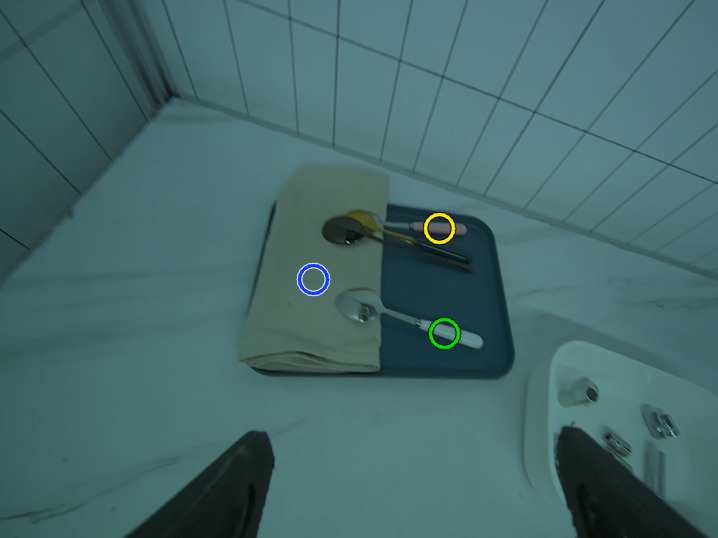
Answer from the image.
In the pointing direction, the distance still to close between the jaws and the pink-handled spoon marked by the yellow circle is 35 cm.
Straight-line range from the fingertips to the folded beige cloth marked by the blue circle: 27 cm.
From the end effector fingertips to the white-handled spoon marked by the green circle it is 27 cm.
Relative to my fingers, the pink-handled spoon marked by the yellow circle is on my right.
